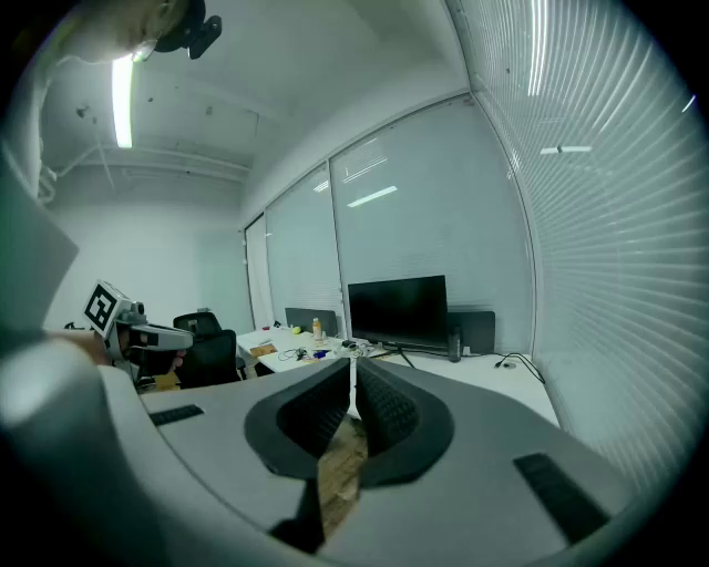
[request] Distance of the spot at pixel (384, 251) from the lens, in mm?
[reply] That's 1100 millimeters.
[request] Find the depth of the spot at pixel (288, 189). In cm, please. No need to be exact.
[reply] That's 175 centimeters.
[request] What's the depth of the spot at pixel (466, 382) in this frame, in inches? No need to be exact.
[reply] Estimated at 23 inches.
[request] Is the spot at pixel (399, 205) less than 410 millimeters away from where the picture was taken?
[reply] No
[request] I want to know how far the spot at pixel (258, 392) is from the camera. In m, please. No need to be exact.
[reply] About 0.06 meters.
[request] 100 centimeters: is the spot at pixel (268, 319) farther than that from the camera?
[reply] Yes
